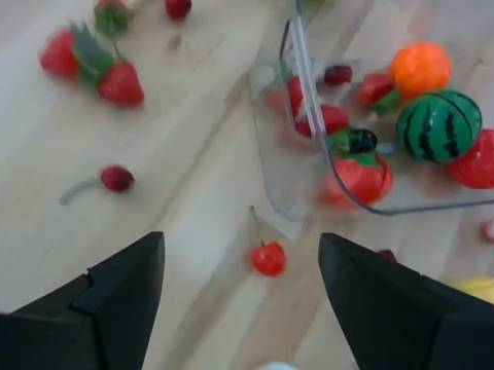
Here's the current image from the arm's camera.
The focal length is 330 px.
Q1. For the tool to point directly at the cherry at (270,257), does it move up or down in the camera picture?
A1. down

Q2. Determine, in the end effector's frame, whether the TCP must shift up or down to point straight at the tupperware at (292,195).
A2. down

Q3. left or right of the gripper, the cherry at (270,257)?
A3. right

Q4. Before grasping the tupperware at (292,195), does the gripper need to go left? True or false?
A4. false

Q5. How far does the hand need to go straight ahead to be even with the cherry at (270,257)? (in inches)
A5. 4.5 inches

